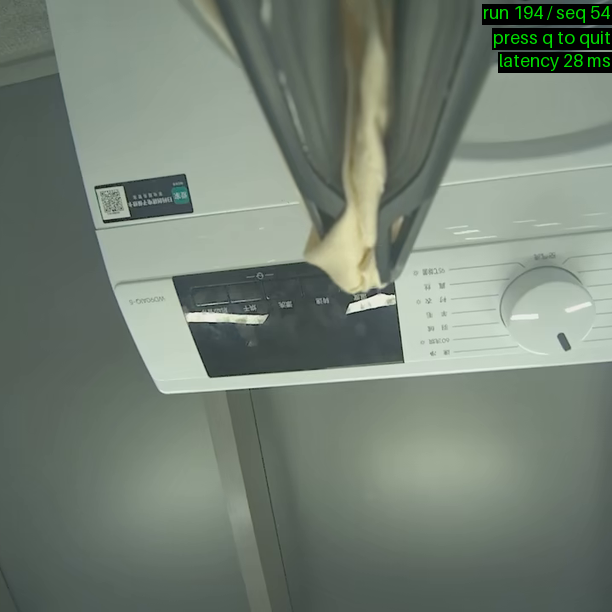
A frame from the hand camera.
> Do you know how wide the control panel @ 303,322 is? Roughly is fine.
7 cm
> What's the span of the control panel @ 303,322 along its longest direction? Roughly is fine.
13 cm
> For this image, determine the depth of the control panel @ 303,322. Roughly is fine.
26 cm
